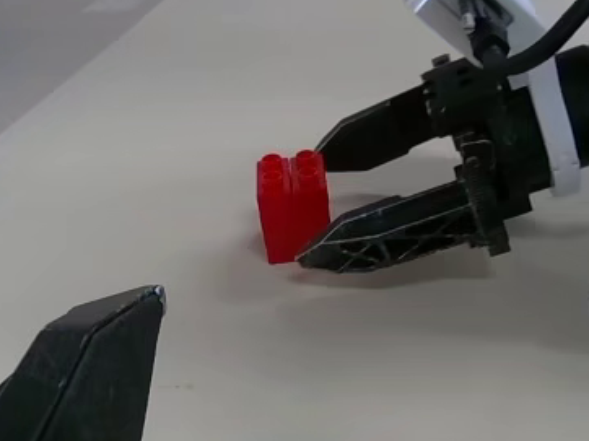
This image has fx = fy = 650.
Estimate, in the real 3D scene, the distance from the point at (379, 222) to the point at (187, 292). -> A string stretched from the point at (379, 222) to the point at (187, 292) would measure 8.8 cm.
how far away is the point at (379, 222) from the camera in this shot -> The z-distance from the camera to the point at (379, 222) is 26.0 cm.
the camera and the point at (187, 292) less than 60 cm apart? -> Yes
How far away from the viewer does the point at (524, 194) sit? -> In this image, the depth of the point at (524, 194) is roughly 24.8 cm.
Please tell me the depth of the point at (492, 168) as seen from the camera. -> The point at (492, 168) is at a depth of 24.0 cm.
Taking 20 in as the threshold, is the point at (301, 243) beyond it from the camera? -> No
